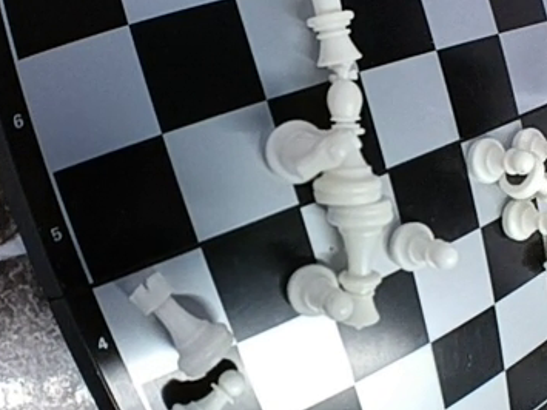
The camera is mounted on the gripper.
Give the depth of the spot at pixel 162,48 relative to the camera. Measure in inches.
5 in.

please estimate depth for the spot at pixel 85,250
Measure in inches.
5 in.

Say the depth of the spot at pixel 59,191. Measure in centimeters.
13 cm.

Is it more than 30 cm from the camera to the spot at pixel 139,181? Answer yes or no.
No.

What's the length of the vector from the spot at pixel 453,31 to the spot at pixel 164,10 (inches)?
4 in.

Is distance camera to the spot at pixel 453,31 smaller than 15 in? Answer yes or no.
Yes.

